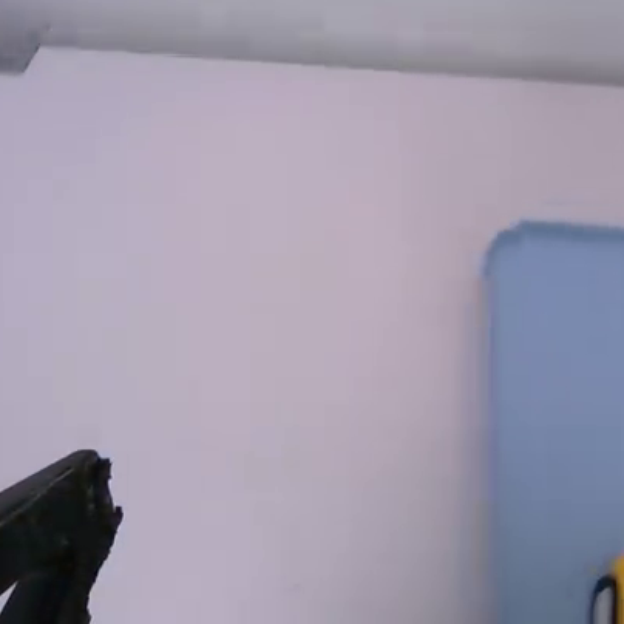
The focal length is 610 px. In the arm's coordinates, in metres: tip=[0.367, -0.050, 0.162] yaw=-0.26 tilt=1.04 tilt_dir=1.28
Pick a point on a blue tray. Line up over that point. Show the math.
Blue tray: pixel (598, 377)
Spot straight below the gripper: (386, 596)
Gap right in the picture ≈ 0.111 m
Gap up in the picture ≈ 0.100 m
Picture right, in the arm's axes = (cos(yaw), sin(yaw)) = (cos(-0.26), sin(-0.26)) = (0.966, -0.257)
Picture up, in the arm's axes = (-sin(yaw), cos(yaw)) = (0.257, 0.966)
Move = gap right * picture right + gap up * picture up = 0.111 * (0.966, -0.257) + 0.100 * (0.257, 0.966) = (0.133, 0.068) m
Goal = tip + move = (0.367, -0.050) + (0.133, 0.068) = (0.500, 0.018) m
Distance to move = sqrt(0.133^2 + 0.068^2) = 0.149 m
Lined up before the move (within 0.02 m)? 0.149 >= 0.02, so no
